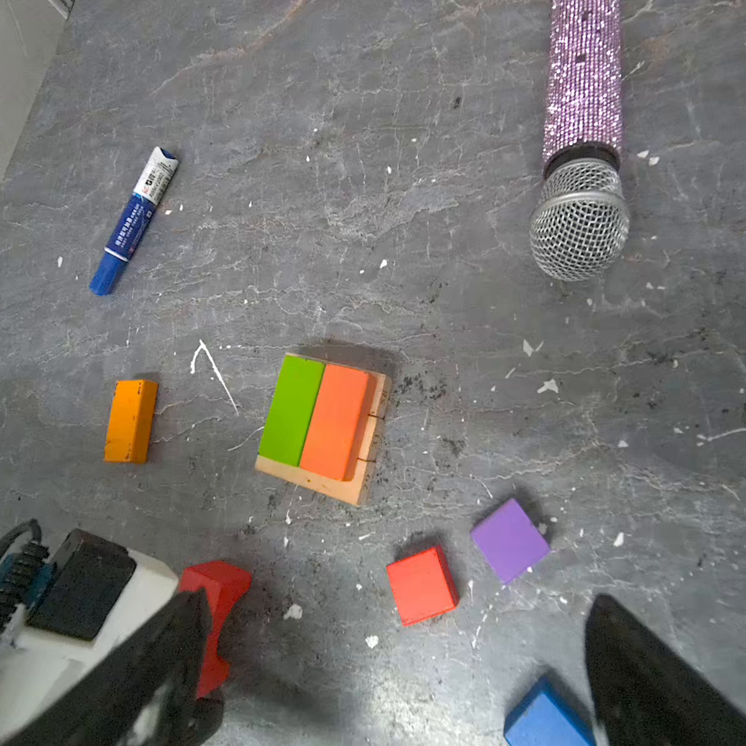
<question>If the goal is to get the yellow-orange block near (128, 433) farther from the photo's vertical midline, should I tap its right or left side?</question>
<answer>right</answer>
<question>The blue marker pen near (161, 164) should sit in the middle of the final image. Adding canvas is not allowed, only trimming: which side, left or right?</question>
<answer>right</answer>
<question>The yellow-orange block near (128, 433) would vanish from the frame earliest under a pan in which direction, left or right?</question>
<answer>right</answer>
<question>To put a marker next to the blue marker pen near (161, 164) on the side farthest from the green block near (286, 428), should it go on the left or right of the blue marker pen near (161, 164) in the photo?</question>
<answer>left</answer>
